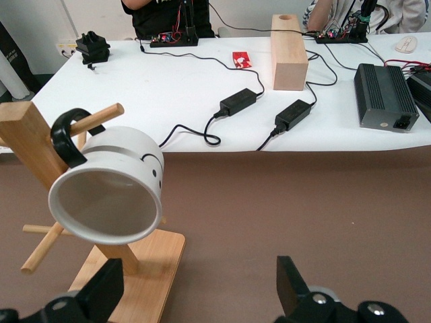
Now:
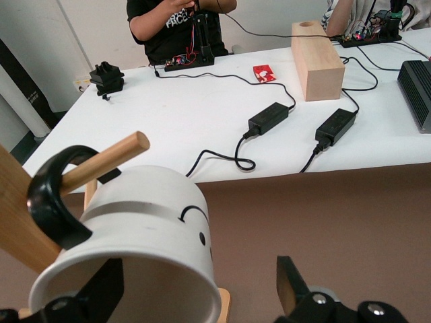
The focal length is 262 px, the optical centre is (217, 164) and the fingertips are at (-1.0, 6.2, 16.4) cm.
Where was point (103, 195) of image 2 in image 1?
[93, 141]
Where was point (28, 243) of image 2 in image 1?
[45, 166]
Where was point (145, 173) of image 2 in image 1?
[121, 131]
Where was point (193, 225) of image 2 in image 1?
[149, 164]
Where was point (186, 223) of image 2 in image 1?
[144, 162]
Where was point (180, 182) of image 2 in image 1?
[145, 139]
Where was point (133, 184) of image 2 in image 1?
[113, 136]
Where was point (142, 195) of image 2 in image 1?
[118, 143]
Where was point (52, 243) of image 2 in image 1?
[62, 164]
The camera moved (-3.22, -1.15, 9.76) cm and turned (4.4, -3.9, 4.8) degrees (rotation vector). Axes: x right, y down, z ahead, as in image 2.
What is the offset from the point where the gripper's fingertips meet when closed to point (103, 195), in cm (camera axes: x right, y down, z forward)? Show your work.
Same point in image 1: (93, 141)
Lens distortion: small
With the camera's turn undone = (93, 141) rotated by (-4.4, 3.9, -4.8) degrees = (114, 171)
Disparity in y = 171 - 195 = -24 px
Pixels from centre = 171 - 164 = 7 px
Depth = (focal length × move down - pixels from centre × move ahead) / disparity = (262 × (-1.15) - 7 × 9.76) / (-24) = (-301.3 - 68.32) / (-24) = -369.62 / (-24) = 15.4 cm
Right of the camera = (x - centre x) × depth / focal length = (103 - 217) × 15.4 / 262 = -6.7 cm
Down from the camera = (y - centre y) × depth / focal length = (195 - 164) × 15.4 / 262 = 1.8 cm
From the fingertips = (right, down, depth) - fingertips = (-6.7, 1.8, 15.4) - (-1.0, 6.2, 16.4) = (-5.7, -4.4, -1.0) cm
Between the fingers? no
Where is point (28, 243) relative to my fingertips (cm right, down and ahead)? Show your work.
Same point in image 1: (45, 166)
Lens distortion: small
With the camera's turn undone = (45, 166) rotated by (-4.4, 3.9, -4.8) degrees = (70, 199)
Disparity in y = 199 - 243 = -44 px
Pixels from centre = 199 - 164 = 35 px
Depth = (focal length × move down - pixels from centre × move ahead) / disparity = (262 × (-1.15) - 35 × 9.76) / (-44) = (-301.3 - 341.6) / (-44) = -642.9 / (-44) = 14.6 cm
Right of the camera ≈ -10.7 cm
Down from the camera ≈ 4.5 cm
From the fingertips = (right, down, depth) - fingertips = (-10.7, 4.5, 14.6) - (-1.0, 6.2, 16.4) = (-9.7, -1.7, -1.8) cm
Between the fingers? no
